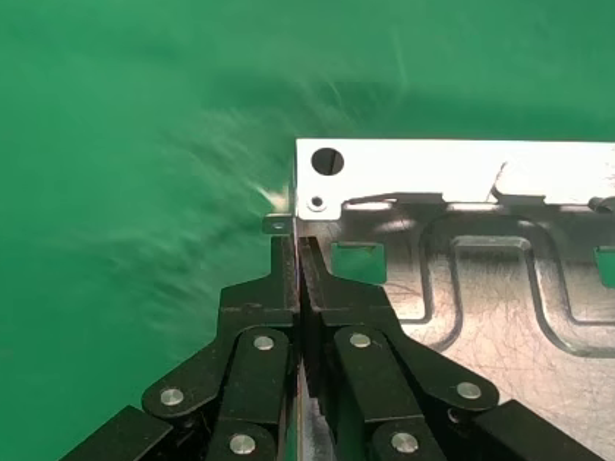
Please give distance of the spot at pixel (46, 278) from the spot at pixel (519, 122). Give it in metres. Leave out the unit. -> 0.186
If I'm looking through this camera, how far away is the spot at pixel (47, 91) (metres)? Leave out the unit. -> 0.211
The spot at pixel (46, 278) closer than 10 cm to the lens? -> no
